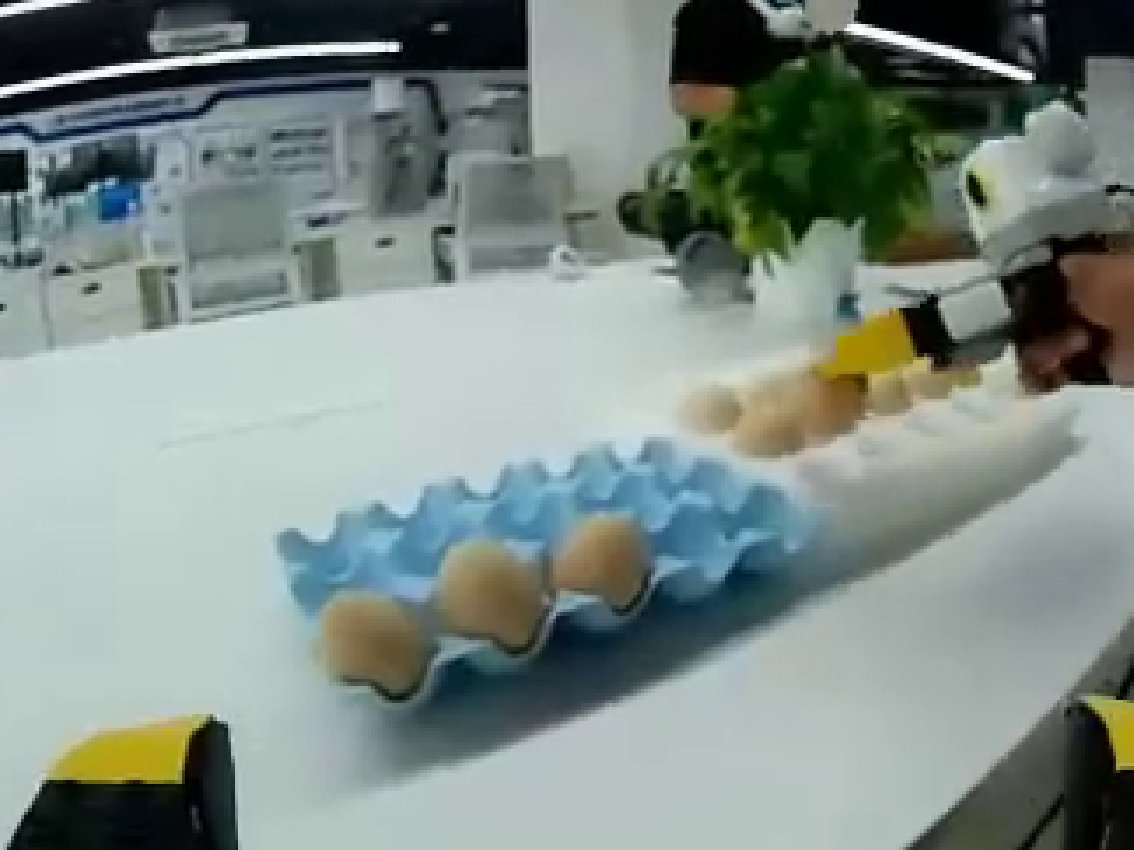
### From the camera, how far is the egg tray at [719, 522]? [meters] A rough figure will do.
0.36

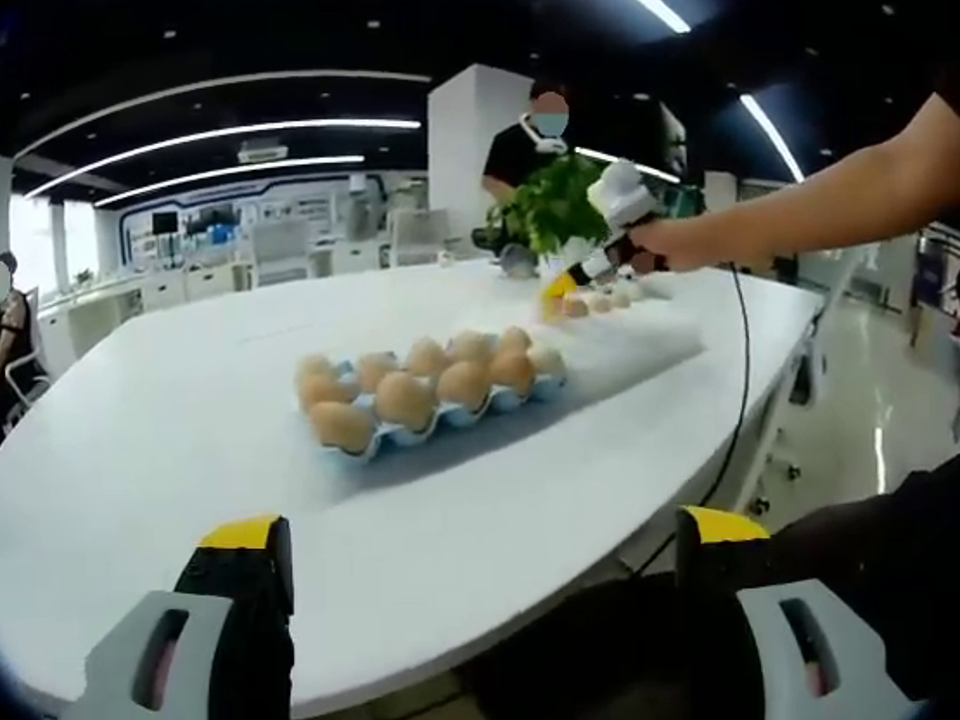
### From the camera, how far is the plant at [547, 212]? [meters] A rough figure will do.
0.81

